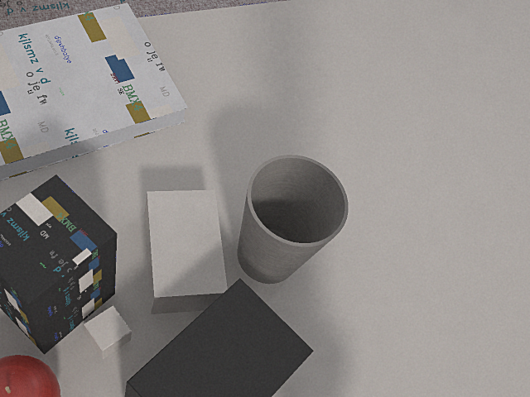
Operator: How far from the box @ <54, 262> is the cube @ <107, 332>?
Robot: 0.107 metres.
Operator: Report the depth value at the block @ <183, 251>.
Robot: 0.534 metres.
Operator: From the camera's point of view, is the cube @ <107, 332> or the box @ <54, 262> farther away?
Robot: The cube.
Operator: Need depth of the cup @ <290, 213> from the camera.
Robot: 0.583 metres.
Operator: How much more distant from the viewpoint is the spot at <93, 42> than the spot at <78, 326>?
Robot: 0.117 metres.
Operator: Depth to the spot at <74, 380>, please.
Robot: 0.506 metres.
